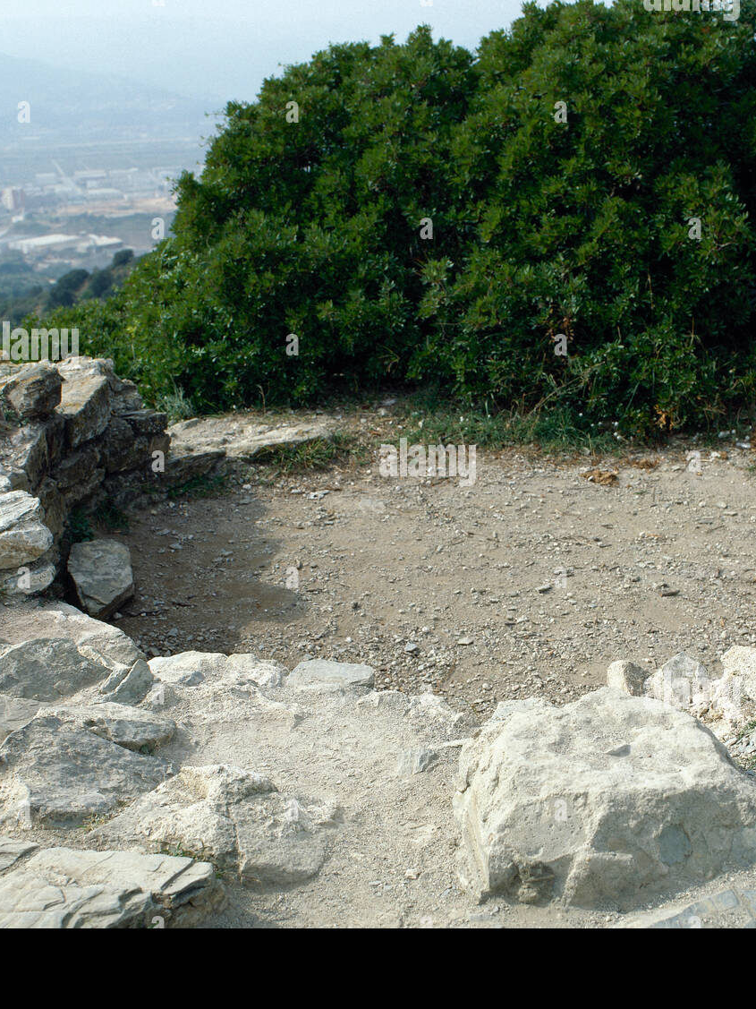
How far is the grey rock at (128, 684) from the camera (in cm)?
413.3
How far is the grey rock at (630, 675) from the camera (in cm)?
462.9
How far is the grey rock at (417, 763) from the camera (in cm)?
360.5
